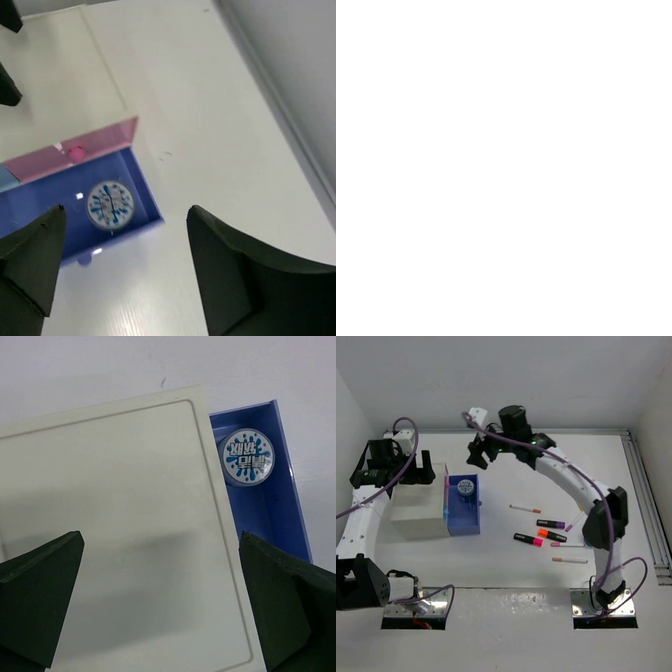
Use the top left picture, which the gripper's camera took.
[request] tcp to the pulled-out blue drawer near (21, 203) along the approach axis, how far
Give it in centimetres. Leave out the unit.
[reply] 15.5
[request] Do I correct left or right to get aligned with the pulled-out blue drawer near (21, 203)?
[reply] left
